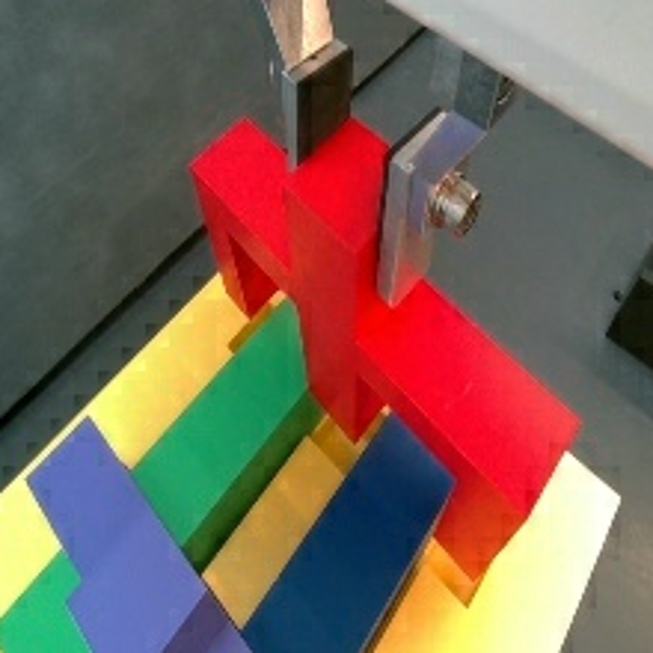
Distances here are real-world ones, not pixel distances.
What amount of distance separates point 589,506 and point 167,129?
0.333 m

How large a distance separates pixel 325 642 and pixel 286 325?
0.111 meters

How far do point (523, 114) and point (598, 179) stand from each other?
0.084 meters

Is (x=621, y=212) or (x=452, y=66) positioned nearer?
(x=452, y=66)

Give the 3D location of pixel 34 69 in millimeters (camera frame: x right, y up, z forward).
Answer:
(-196, 129, 309)

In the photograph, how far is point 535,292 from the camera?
342 millimetres

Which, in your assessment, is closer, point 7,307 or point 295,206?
point 295,206

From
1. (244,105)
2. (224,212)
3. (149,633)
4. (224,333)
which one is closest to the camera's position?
(149,633)

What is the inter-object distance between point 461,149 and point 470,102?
1.0 cm

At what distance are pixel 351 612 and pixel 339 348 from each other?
7.7 centimetres

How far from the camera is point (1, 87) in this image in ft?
0.983

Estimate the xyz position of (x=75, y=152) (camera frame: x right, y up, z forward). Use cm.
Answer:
(-17.6, 9.1, 32.3)

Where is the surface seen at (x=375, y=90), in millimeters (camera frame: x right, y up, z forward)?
(49, 176, 460)

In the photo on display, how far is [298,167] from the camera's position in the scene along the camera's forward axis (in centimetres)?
14.3

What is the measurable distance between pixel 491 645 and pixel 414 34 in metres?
0.452

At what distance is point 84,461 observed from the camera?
7.46 inches

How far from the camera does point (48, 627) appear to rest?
17.7cm

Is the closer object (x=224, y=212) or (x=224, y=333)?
(x=224, y=212)

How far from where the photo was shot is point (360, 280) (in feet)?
0.449

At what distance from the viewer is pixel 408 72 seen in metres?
0.472

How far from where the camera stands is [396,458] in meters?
0.203

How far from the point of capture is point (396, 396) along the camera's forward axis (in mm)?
152

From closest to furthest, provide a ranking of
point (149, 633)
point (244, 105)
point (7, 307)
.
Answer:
point (149, 633) < point (7, 307) < point (244, 105)
